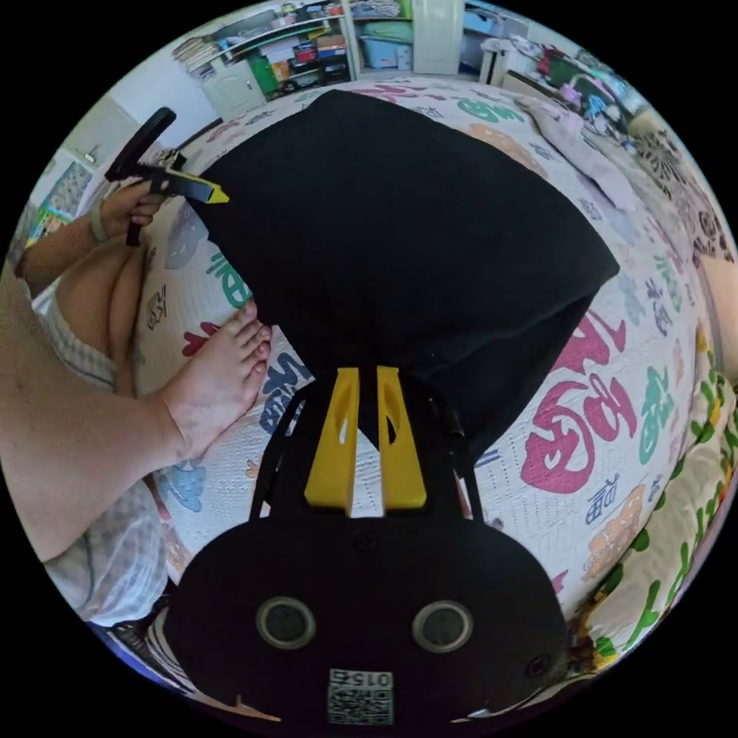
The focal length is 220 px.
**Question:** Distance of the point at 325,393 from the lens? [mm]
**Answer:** 97 millimeters.

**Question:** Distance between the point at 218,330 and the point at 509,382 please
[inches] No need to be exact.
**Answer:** 11 inches.

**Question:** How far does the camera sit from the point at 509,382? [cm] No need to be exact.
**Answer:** 15 centimeters.

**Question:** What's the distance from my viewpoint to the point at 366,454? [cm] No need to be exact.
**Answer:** 16 centimeters.

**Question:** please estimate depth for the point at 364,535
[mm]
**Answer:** 46 millimeters.

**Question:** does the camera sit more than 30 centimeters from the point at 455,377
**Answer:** No.

